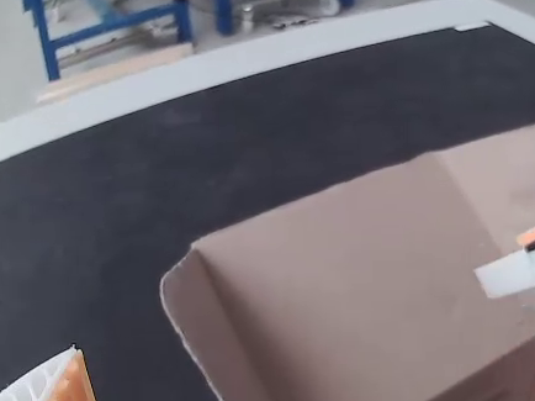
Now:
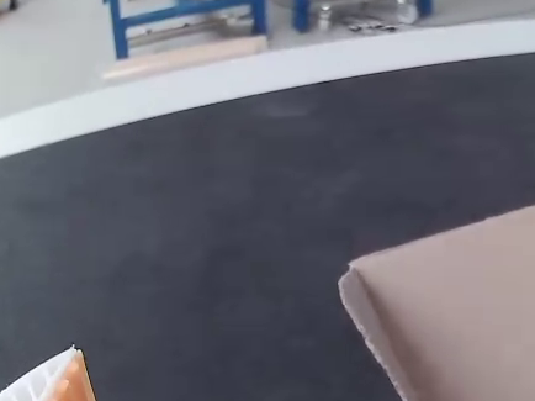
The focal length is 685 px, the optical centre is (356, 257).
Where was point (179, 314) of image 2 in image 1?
[82, 320]
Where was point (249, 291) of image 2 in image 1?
[144, 293]
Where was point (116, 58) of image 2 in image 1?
[48, 80]
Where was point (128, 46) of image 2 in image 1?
[59, 66]
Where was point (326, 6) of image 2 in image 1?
[248, 7]
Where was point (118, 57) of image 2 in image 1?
[51, 78]
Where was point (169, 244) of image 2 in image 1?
[73, 257]
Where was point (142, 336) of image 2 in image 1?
[50, 344]
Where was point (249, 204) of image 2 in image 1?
[145, 210]
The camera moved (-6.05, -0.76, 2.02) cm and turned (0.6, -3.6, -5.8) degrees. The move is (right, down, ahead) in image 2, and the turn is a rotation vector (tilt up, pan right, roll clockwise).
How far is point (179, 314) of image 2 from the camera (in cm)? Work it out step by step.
Match in image 1: (82, 320)
Lens distortion: too large to triangulate
Depth: about 51.6 cm
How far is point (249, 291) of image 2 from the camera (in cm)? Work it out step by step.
Match in image 1: (144, 293)
Lens distortion: too large to triangulate
Depth: about 53.6 cm
